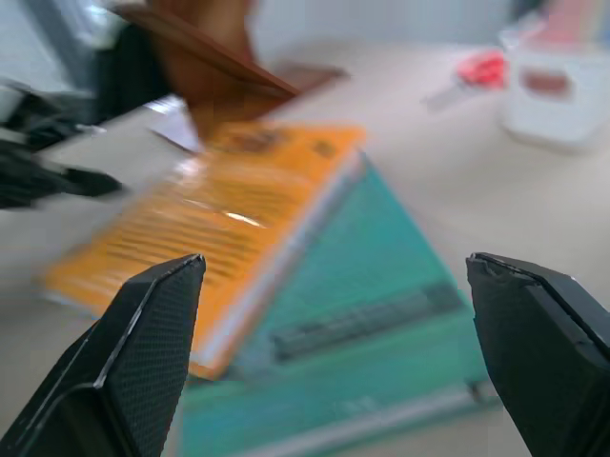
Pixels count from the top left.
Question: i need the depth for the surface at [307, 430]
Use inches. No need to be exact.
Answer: 6 inches

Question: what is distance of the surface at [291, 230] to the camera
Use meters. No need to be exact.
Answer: 0.24 meters

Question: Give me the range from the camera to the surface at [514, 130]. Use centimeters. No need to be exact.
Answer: 33 centimeters

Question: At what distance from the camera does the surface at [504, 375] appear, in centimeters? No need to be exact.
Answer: 8 centimeters

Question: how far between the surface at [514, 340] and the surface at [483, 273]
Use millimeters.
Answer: 19 millimeters

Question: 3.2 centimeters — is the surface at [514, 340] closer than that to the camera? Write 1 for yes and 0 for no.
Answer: 0

